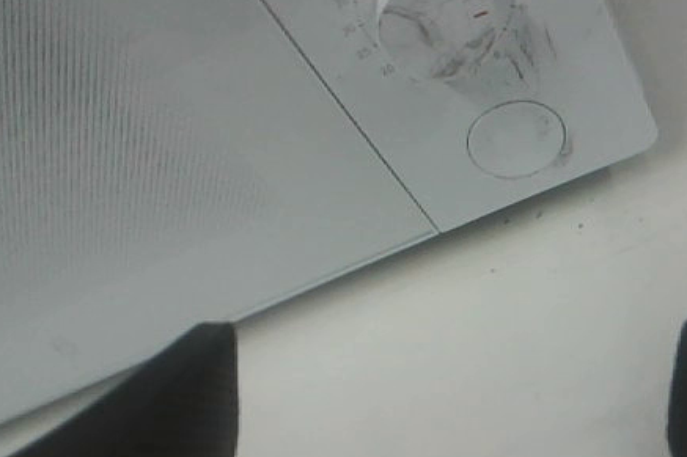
Suppose the round button at x=516, y=137 gets flicked horizontally so it crosses the whole picture before leaving. Does it go right or left?
Answer:
left
Which vertical rule-of-thirds line is the round button at x=516, y=137 farther from: right or left?
Answer:
left
